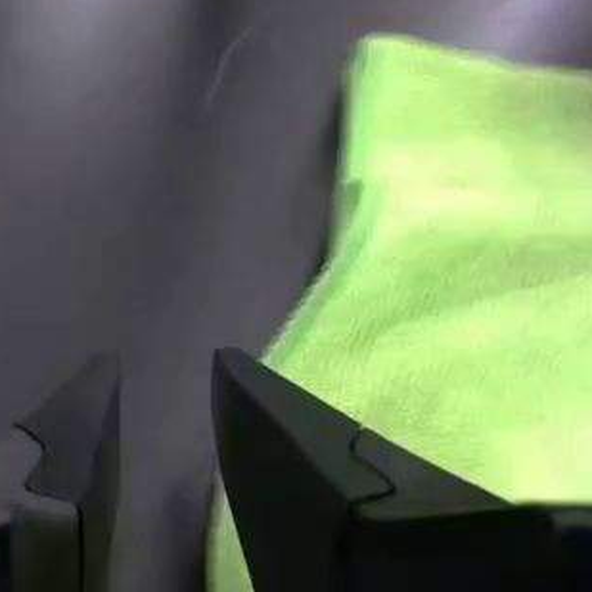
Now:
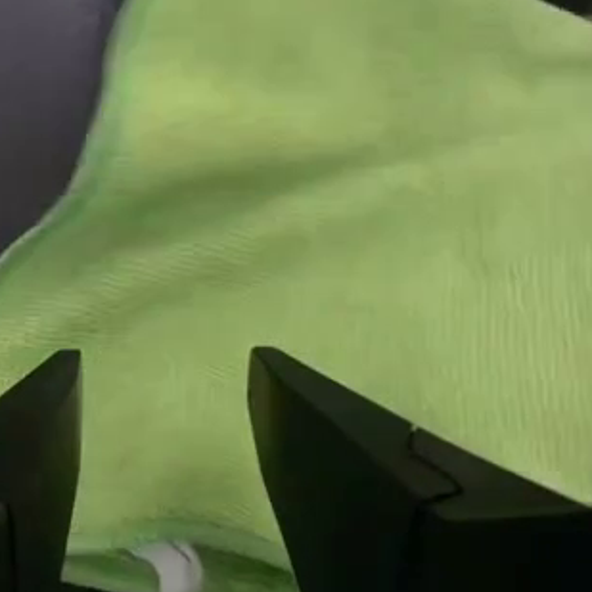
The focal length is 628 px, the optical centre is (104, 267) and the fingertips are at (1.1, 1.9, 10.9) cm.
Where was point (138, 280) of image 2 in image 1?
[417, 343]
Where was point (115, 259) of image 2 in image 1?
[389, 320]
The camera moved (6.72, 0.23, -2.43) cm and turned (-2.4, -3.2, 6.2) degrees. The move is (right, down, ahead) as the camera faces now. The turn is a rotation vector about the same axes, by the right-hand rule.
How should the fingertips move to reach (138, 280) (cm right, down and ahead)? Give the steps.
In image 1: (417, 343)
Lens distortion: small
Corrected for the turn = (417, 343) rotated by (2.4, 3.2, -6.2) degrees = (466, 281)
Disparity in x = 466 - 138 = 328 px
Pixels from centre = 466 - 104 = 362 px
Depth = (focal length * move right - pixels from centre * move ahead) / disparity = (628 * 6.72 - 362 * (-2.43)) / 328 = (4220.16 - (-879.66)) / 328 = 5099.82 / 328 = 15.5 cm
Right of the camera = (x - centre x) * depth / focal length = (138 - 104) * 15.5 / 628 = 0.8 cm
Down from the camera = (y - centre y) * depth / focal length = (280 - 267) * 15.5 / 628 = 0.3 cm
From the fingertips = (right, down, depth) - fingertips = (0.8, 0.3, 15.5) - (1.1, 1.9, 10.9) = (-0.3, -1.6, 4.6) cm
Between the fingers? no
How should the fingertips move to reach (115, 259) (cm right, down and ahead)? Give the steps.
In image 1: (389, 320)
Lens distortion: small
Corrected for the turn = (389, 320) rotated by (2.4, 3.2, -6.2) degrees = (435, 261)
Disparity in x = 435 - 115 = 320 px
Pixels from centre = 435 - 104 = 331 px
Depth = (focal length * move right - pixels from centre * move ahead) / disparity = (628 * 6.72 - 331 * (-2.43)) / 320 = (4220.16 - (-804.33)) / 320 = 5024.49 / 320 = 15.7 cm
Right of the camera = (x - centre x) * depth / focal length = (115 - 104) * 15.7 / 628 = 0.3 cm
Down from the camera = (y - centre y) * depth / focal length = (259 - 267) * 15.7 / 628 = -0.2 cm
From the fingertips = (right, down, depth) - fingertips = (0.3, -0.2, 15.7) - (1.1, 1.9, 10.9) = (-0.8, -2.1, 4.8) cm
Between the fingers? no
